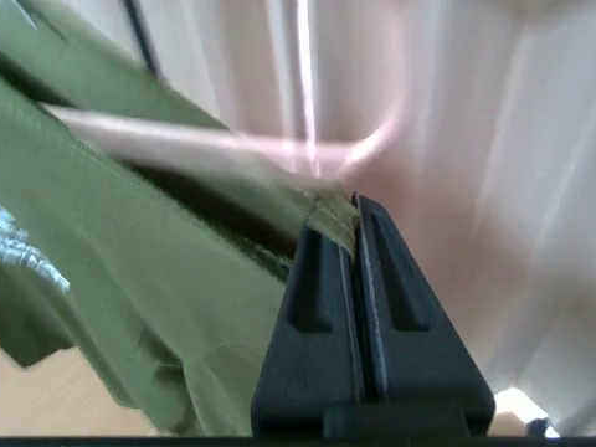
(1) Tell me the distance from the viewpoint to the spot at pixel (503, 137). Round it. Use a full sentence.
Solution: In this image, the depth of the spot at pixel (503, 137) is roughly 0.51 m.
(2) Roughly how far is the spot at pixel (571, 246) from the spot at pixel (564, 347) in the actual scene? Round it. Use a full sentence.
Solution: Measured in 3D, the distance from the spot at pixel (571, 246) to the spot at pixel (564, 347) is 0.27 m.
(3) the spot at pixel (571, 246) vs the spot at pixel (431, 242), which is further away
Use a full sentence.
Solution: In this photo, of the spot at pixel (571, 246) and the spot at pixel (431, 242), the more distant one is the spot at pixel (431, 242).
